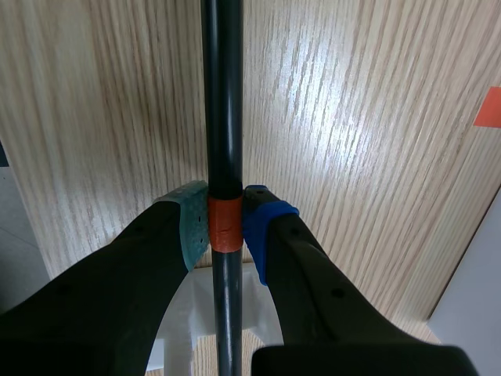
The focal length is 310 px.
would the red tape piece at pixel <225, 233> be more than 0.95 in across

No.

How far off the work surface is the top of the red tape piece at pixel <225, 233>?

Approx. 1.3 in.

